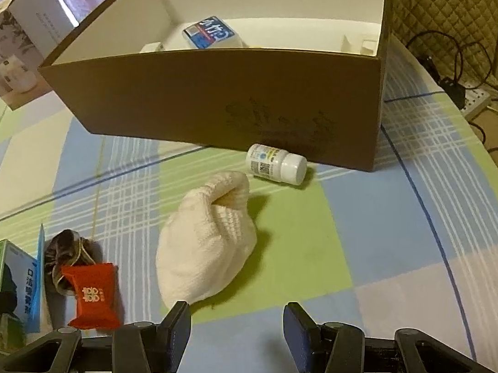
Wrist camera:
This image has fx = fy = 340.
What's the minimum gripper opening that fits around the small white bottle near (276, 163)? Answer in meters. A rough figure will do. 0.03 meters
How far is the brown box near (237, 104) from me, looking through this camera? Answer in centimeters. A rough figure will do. 26 centimeters
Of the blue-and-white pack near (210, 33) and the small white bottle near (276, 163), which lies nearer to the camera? The small white bottle
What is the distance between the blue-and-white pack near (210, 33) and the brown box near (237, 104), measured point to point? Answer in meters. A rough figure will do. 0.19 meters
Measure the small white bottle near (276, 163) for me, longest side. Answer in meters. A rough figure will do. 0.05 meters
